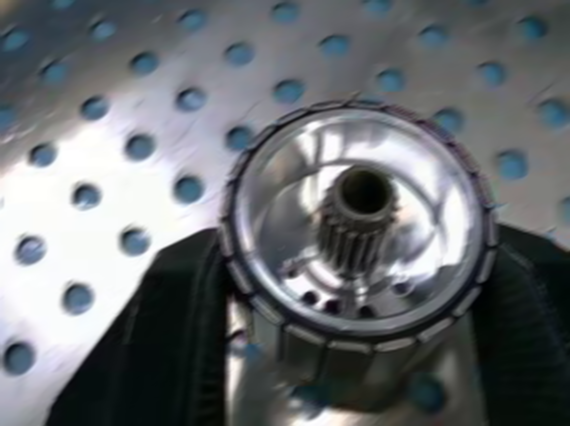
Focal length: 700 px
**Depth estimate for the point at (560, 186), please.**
13.7 cm.

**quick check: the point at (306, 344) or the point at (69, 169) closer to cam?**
The point at (306, 344).

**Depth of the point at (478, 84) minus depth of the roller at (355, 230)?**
5.7 cm.

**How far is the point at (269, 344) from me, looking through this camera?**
10.0 cm.

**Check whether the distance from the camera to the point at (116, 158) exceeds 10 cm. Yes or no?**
Yes.

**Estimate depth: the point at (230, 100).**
14.9 cm.

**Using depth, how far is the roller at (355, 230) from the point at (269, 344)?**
2.2 cm.

